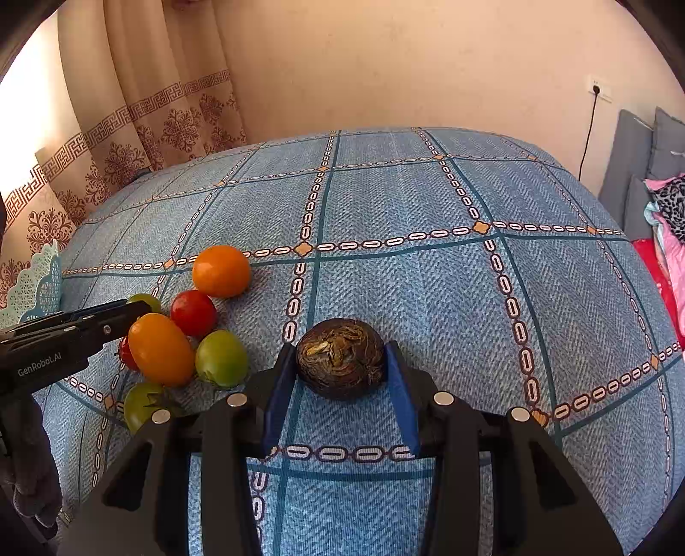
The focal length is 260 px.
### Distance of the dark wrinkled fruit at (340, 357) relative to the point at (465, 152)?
10.9 inches

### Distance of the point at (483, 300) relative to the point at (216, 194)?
10.9 inches

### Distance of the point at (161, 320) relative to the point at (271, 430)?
3.6 inches

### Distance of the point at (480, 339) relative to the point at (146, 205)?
15.7 inches

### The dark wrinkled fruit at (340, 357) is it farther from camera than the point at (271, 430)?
yep

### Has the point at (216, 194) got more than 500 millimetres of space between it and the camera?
nope

